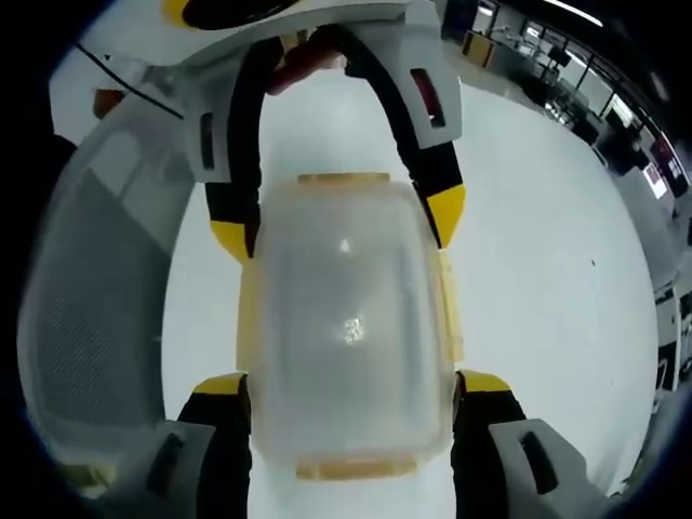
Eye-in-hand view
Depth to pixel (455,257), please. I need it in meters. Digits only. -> 0.204
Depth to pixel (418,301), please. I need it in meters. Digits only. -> 0.163
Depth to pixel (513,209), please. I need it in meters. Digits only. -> 0.232
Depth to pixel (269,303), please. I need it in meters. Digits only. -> 0.158
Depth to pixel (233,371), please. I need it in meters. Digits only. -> 0.162
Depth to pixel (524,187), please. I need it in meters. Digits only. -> 0.251
